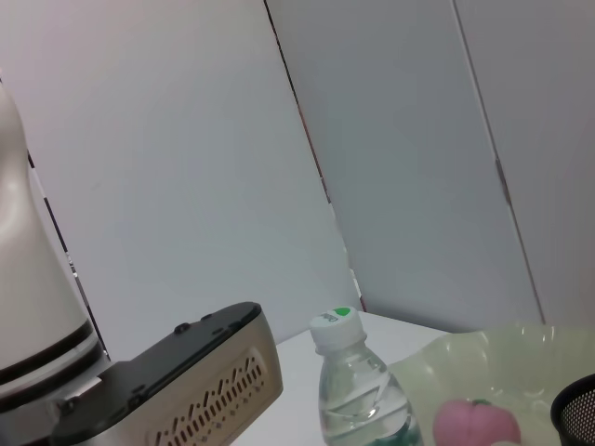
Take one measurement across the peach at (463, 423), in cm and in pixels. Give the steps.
Actual size ≈ 6.3 cm
Endpoints: (433, 423), (517, 423)
Size in pixels = 517 − 433 = 84 px
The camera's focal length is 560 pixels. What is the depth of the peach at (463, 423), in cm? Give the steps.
Depth = focal length × actual size / size in pixels = 560 × 6.3 / 84 = 42.0 cm
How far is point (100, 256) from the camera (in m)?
0.81
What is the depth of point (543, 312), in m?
0.58
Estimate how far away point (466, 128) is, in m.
0.59
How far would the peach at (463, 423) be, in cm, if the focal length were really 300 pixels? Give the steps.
Depth = focal length × actual size / size in pixels = 300 × 6.3 / 84 = 22.5 cm
